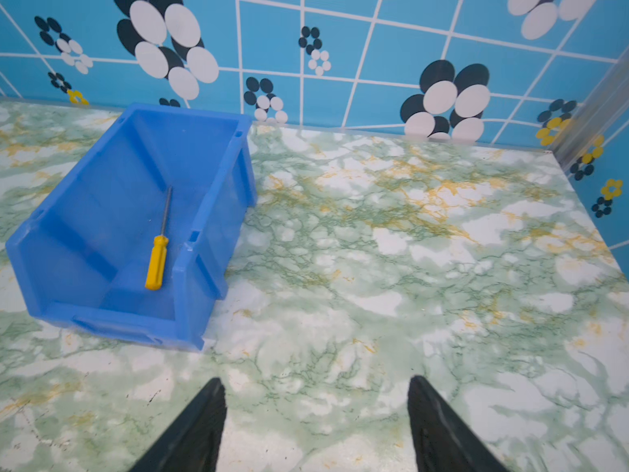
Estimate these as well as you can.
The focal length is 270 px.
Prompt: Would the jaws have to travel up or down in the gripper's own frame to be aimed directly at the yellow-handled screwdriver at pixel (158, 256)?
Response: down

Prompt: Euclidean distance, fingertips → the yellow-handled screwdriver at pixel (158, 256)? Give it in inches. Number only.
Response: 11.5

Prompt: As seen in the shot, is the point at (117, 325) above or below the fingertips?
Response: above

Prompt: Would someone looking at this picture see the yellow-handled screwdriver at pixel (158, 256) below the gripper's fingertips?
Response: no

